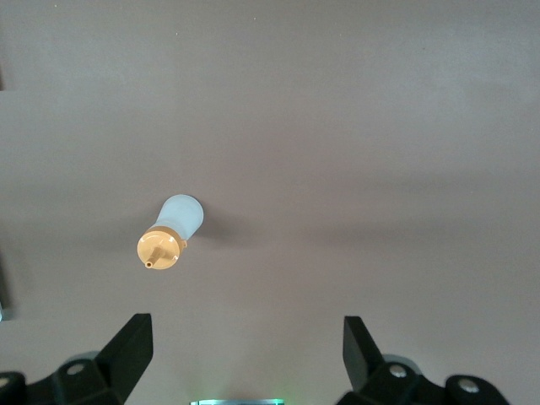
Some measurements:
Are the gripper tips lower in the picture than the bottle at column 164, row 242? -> yes
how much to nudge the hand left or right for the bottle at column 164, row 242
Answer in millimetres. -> 121 mm to the left
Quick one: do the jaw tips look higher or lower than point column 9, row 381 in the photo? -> higher
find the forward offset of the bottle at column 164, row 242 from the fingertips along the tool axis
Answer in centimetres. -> 24.3 cm
